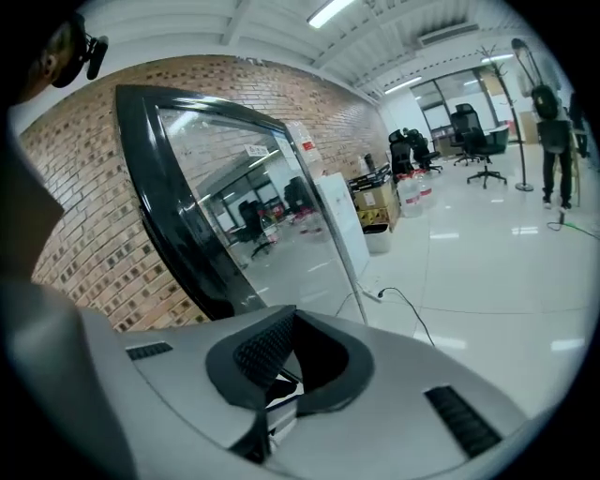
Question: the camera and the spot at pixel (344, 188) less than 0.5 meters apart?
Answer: No

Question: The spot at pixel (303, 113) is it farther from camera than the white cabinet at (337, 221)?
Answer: Yes

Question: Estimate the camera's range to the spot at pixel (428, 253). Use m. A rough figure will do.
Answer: ~0.90 meters

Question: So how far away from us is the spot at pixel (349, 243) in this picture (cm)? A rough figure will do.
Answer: ~103 centimeters

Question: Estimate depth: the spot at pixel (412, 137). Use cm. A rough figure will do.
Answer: ~241 centimeters

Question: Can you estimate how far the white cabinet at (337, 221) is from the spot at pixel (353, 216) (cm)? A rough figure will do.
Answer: ~23 centimeters

